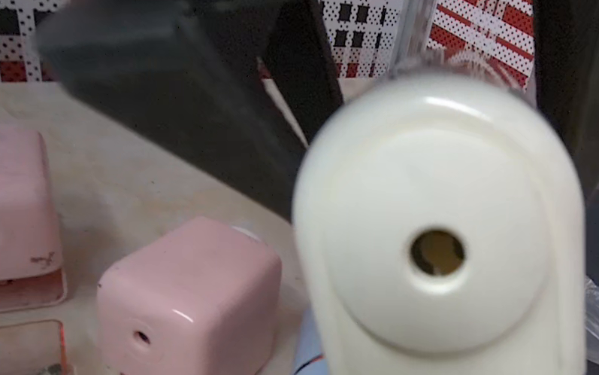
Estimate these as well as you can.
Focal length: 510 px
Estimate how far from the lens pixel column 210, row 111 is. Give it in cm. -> about 8.4cm
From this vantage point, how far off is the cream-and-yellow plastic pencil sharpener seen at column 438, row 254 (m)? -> about 0.075m
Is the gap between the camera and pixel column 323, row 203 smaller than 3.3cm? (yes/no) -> no
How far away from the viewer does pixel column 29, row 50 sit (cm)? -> about 59.1cm
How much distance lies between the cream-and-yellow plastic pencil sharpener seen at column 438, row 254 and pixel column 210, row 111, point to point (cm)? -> about 3.9cm
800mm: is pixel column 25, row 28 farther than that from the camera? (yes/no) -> no
